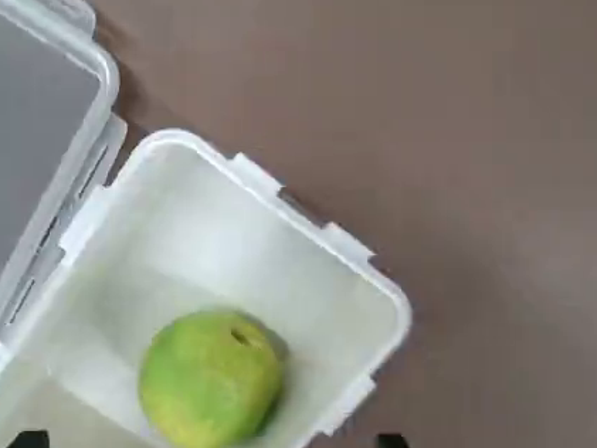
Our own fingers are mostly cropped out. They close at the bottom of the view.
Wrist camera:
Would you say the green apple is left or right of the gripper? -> Left.
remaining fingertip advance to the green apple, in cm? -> 12.9 cm.
